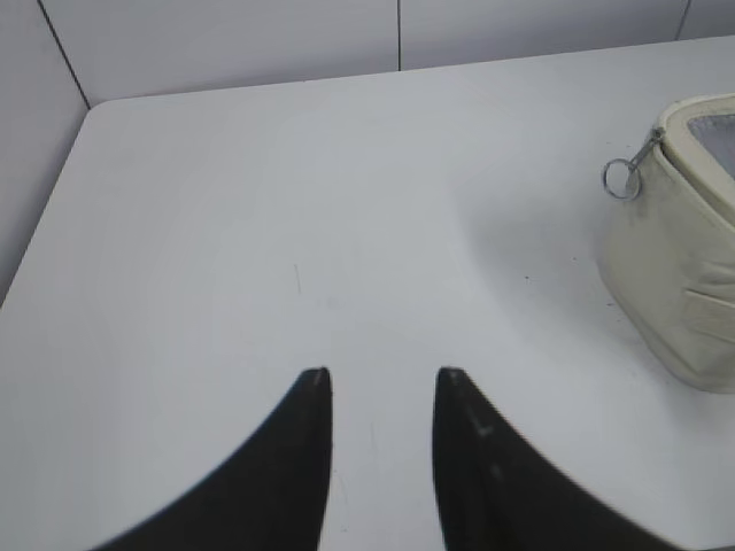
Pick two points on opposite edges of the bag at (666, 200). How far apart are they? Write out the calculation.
Actual size ~ 17.2 cm
Edges: (666, 110), (666, 365)
Size in the image = 365 - 110 = 255 px
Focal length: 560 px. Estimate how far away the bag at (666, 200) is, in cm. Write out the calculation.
Distance from the camera = focal length * actual size / size in the image = 560 * 17.2 / 255 = 37.8 cm
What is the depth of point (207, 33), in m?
0.654
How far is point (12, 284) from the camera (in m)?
0.485
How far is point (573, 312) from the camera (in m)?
0.435
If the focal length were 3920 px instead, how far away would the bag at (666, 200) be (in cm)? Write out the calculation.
Distance from the camera = focal length * actual size / size in the image = 3920 * 17.2 / 255 = 264.4 cm
